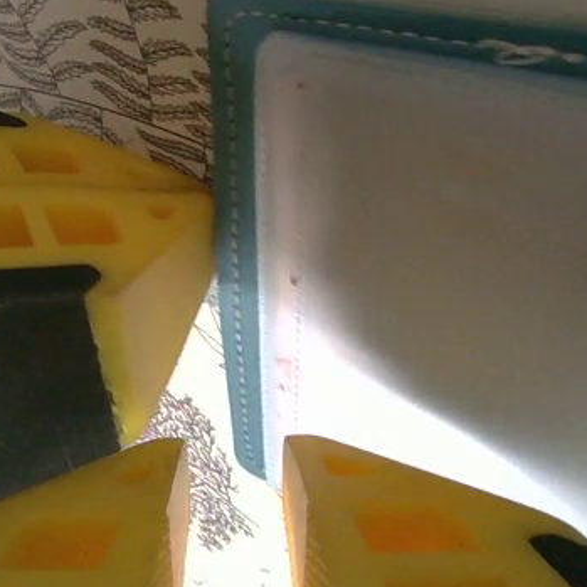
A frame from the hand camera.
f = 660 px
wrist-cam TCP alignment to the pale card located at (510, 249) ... right 1.4 inches / up 1.3 inches
